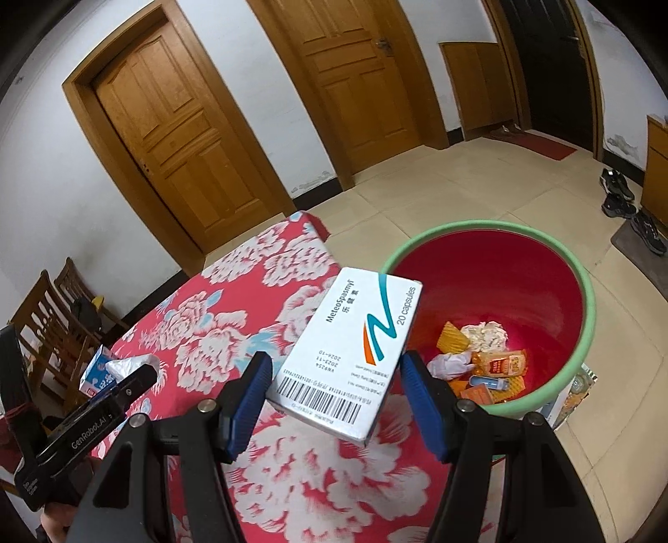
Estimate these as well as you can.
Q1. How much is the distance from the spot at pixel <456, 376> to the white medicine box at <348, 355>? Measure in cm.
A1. 34.7

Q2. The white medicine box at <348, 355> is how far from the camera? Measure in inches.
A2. 4.4

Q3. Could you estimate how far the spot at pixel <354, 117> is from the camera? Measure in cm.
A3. 160.1

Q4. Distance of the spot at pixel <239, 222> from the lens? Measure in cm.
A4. 187.9

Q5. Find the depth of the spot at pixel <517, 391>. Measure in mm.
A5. 318

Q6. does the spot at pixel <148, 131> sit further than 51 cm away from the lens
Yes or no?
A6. yes

